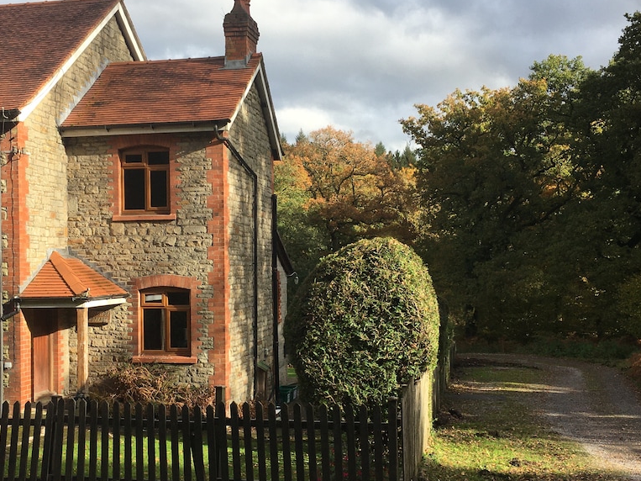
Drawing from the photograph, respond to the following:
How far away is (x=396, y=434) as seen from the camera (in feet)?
29.1

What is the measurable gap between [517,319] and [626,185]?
35.5ft

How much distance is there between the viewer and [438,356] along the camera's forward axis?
17.7 m

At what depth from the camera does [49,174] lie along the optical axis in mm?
16375

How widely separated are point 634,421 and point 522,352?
22526mm

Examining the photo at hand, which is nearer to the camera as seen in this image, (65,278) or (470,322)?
(65,278)

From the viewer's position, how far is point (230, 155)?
1749 cm

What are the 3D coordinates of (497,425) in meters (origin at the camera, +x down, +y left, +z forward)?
(3.80, -3.64, 15.38)

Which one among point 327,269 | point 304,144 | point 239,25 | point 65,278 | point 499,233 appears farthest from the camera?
point 304,144

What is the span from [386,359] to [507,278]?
2656cm

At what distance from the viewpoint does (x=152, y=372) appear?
16.5 m

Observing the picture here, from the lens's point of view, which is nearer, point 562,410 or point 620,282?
point 562,410

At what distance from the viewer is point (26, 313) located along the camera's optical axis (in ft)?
50.3

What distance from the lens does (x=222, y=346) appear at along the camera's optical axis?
1649 centimetres

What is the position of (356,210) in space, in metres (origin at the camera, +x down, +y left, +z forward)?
(-1.65, -2.00, 41.62)

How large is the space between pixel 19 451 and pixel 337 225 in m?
33.2

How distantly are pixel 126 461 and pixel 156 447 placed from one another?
10.1ft

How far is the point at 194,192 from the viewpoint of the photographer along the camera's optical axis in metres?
16.8

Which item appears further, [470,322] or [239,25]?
[470,322]

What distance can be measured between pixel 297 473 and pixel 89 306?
25.8 ft

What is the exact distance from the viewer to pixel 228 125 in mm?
16539

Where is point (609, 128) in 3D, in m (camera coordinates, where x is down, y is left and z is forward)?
(-4.76, -12.29, 32.27)

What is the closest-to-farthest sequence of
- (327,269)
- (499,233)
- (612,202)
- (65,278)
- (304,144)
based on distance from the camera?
(327,269)
(65,278)
(612,202)
(499,233)
(304,144)
